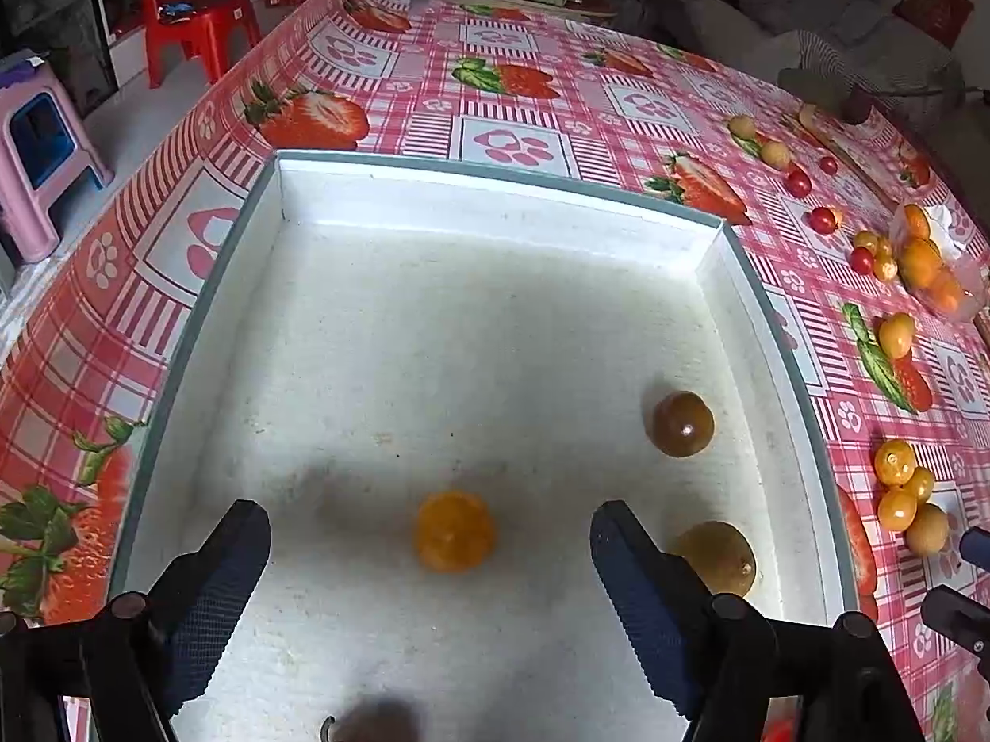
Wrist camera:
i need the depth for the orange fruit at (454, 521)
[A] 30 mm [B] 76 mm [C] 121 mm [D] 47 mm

C

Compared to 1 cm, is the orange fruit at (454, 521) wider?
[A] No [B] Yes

B

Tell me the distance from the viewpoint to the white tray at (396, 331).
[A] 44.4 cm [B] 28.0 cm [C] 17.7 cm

C

